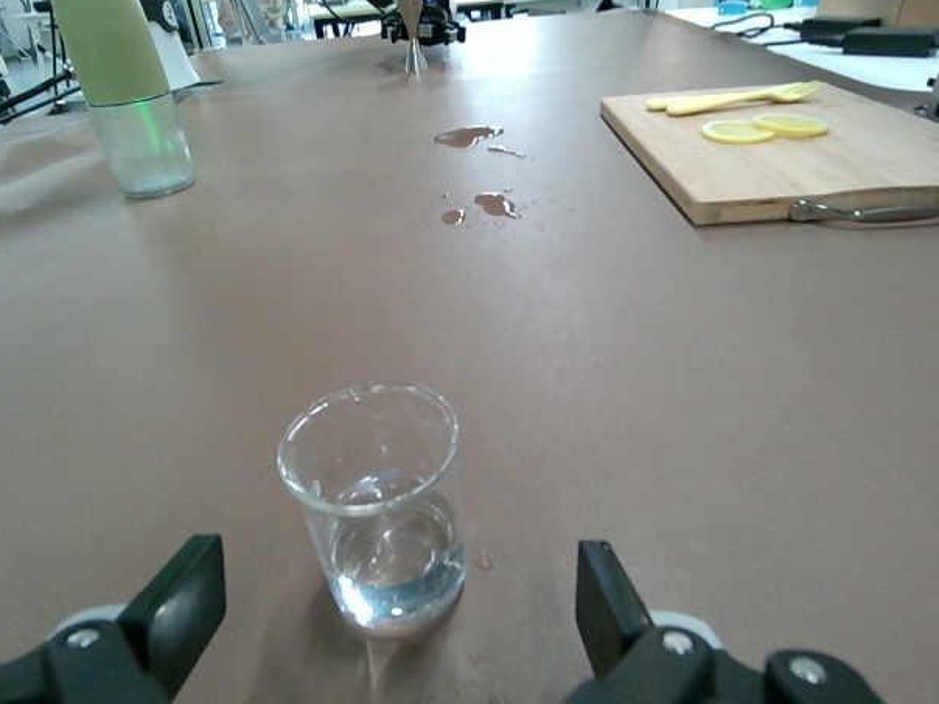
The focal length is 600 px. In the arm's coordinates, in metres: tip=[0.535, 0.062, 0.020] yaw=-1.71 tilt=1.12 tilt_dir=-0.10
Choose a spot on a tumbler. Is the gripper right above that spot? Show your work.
Tumbler: pixel (376, 507)
Spot straight below the gripper: (416, 607)
Error right in the image ≈ -0.010 m
Error up in the image ≈ 0.020 m
Image right, in the arm's axes = (cos(yaw), sin(yaw)) = (cos(-1.71), sin(-1.71)) = (-0.139, -0.990)
Image up, in the arm's axes = (-sin(yaw), cos(yaw)) = (0.990, -0.139)
Move = error right × image right + error up × image up = -0.010 × (-0.139, -0.990) + 0.020 × (0.990, -0.139) = (0.021, 0.007) m
Goal = tip + move = (0.535, 0.062) + (0.021, 0.007) = (0.556, 0.069) m
Length of the move = √(0.021² + 0.007²) = 0.022 m
Lined up (within 0.02 m)? 0.022 ≥ 0.02, so no
